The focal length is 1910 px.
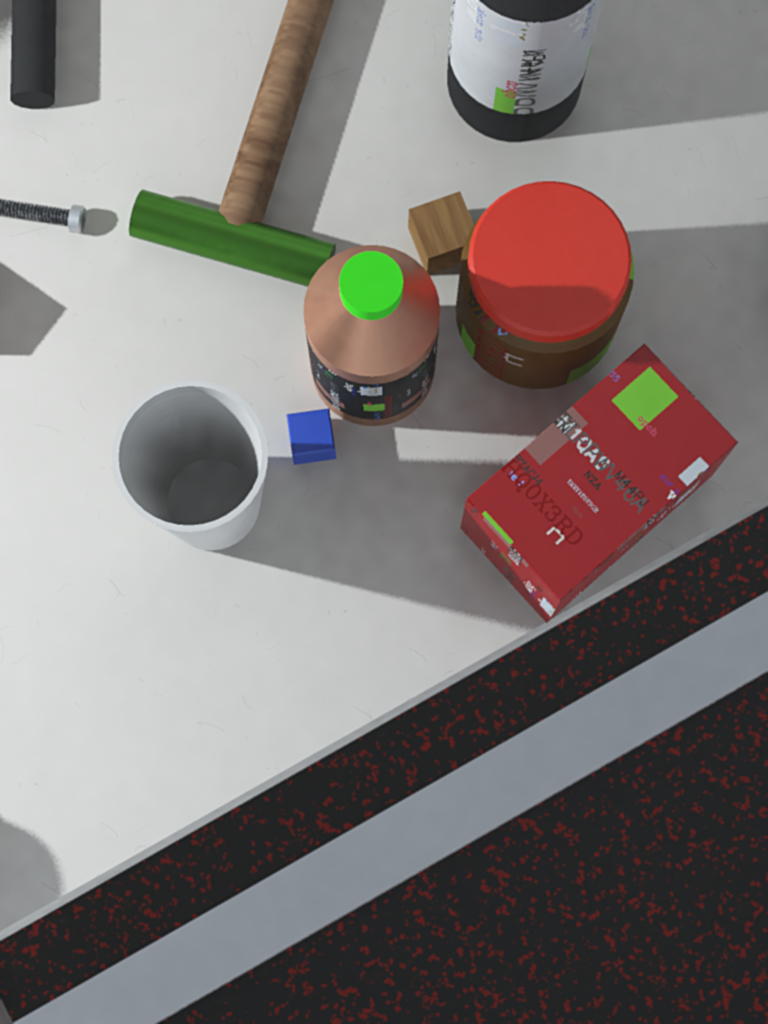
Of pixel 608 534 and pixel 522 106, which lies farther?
pixel 522 106

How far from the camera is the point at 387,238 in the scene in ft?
3.468

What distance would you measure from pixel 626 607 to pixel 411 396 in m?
0.936

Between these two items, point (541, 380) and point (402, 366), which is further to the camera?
point (541, 380)

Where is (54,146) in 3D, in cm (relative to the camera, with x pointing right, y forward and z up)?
(-18.4, 106.8, 20.4)

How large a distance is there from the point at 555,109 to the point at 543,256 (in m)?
0.124

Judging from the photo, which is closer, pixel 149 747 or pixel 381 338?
pixel 381 338

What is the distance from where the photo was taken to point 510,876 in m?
1.845

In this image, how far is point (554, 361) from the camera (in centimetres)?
98.1

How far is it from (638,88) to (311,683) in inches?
15.00

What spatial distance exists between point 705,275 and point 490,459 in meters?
0.158

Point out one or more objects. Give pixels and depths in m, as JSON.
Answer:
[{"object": "hammer", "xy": [252, 172], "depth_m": 1.038}, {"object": "box", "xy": [595, 482], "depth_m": 0.949}]

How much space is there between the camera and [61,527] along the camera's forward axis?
1.026 m

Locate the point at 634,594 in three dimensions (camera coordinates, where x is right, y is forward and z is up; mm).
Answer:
(249, 1898, -82)

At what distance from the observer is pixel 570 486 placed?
94.9 cm

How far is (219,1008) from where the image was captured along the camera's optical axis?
1821mm

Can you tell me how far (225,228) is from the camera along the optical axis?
3.382 ft

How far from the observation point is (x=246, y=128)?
104.9 cm
